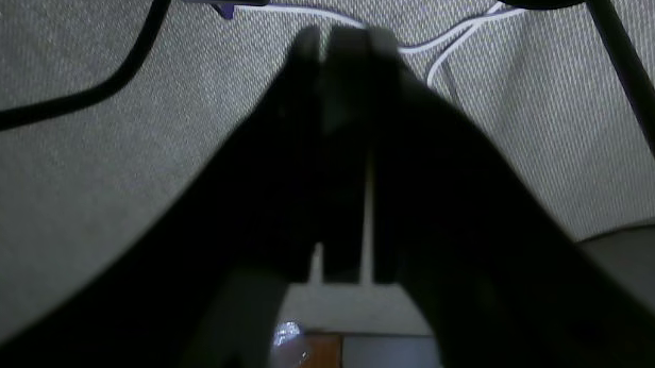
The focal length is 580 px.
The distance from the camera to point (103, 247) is 117.8 cm.
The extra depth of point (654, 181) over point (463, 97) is 13.2 cm.
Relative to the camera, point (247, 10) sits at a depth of 71.5 cm.
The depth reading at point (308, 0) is 69.6 cm.
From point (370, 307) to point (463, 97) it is 72.9 cm.
